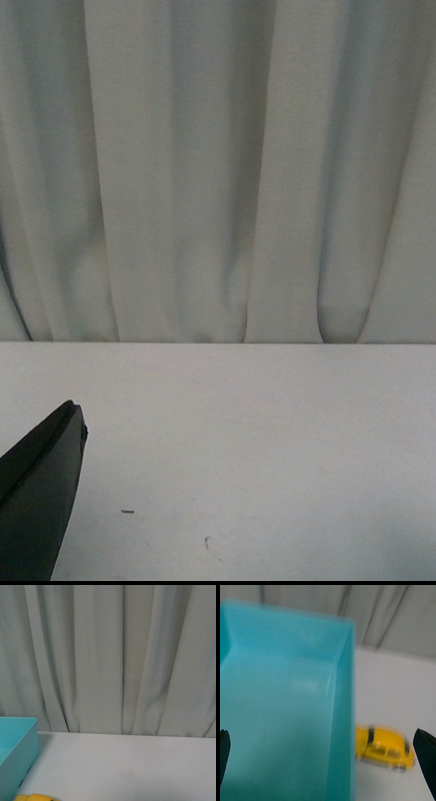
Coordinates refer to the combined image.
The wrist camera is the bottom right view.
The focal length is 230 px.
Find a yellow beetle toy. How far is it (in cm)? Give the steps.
Position in the image: (385, 747)
Edges: (380, 764), (389, 728)
Size in pixels = sqrt((389 - 380)^2 + (764 - 728)^2) = 37 px
Actual size ≈ 4.9 cm
Distance from the camera = focal length * actual size / size in pixels = 230 * 4.9 / 37 = 30.5 cm
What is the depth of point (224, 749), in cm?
9.3
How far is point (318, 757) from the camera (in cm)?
31.8
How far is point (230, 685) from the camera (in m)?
0.399
